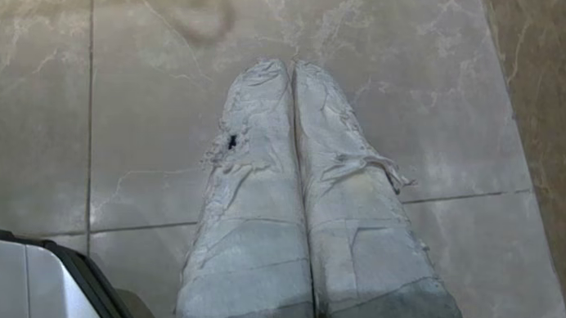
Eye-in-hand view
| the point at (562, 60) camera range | 22 in |
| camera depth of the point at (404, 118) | 27 in |
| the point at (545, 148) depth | 25 in |
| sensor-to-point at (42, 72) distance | 28 in |
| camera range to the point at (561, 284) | 25 in |
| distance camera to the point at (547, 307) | 25 in |
